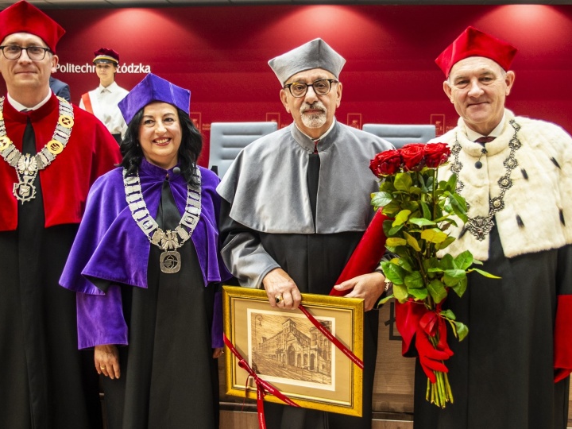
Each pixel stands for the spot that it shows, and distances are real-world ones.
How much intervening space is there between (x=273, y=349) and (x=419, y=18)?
19.7 feet

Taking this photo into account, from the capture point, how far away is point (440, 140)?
1604 mm

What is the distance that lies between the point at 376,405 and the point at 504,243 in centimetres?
83

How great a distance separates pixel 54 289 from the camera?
1.70 metres

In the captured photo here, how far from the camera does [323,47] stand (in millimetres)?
1569

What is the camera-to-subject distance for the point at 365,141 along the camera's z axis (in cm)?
164

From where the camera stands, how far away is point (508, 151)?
150 cm

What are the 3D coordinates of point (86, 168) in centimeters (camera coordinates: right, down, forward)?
(-69, -16, 176)

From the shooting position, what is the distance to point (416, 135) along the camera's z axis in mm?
3747

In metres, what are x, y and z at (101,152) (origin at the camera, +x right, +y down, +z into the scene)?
(-0.66, -0.22, 1.82)

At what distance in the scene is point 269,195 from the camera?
157cm

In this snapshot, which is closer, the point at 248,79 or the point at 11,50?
the point at 11,50

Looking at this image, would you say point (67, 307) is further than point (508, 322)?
Yes

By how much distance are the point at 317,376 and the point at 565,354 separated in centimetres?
69

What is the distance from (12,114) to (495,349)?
1.73 m

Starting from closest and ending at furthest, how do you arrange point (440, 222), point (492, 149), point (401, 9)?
point (440, 222), point (492, 149), point (401, 9)

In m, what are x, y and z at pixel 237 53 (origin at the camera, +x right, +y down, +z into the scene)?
(-0.65, -2.12, 6.72)

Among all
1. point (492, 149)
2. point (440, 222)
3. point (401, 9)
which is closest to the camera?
point (440, 222)

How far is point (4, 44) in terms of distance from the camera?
1692 mm

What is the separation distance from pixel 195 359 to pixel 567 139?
1290 mm

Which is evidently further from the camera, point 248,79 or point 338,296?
point 248,79

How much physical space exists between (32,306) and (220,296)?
0.63 meters

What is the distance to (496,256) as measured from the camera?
4.77 ft
